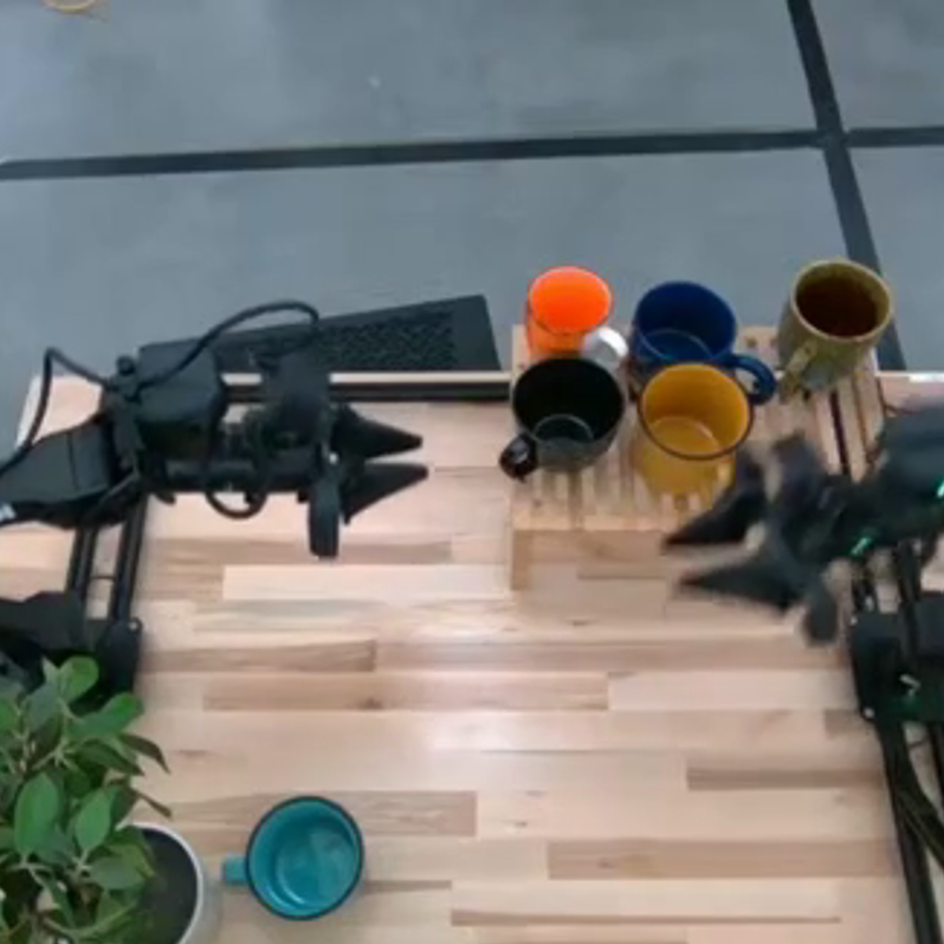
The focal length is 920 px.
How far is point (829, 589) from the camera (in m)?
0.610
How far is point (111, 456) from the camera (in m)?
0.690
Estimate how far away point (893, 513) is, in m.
0.666
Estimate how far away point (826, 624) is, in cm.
62.5
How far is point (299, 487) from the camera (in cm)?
73.5
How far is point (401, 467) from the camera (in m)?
0.738
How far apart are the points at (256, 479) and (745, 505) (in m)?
0.382
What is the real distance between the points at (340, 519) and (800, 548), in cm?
33.7
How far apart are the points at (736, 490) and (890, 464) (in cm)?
11.1
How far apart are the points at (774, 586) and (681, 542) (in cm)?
8.5
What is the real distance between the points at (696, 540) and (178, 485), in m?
0.405
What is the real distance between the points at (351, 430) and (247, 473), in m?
0.098
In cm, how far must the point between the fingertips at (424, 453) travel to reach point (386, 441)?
3.5
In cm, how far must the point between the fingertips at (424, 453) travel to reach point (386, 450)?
3.6
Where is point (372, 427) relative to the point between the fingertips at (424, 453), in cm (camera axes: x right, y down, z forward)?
-4.3, -2.2, -0.1
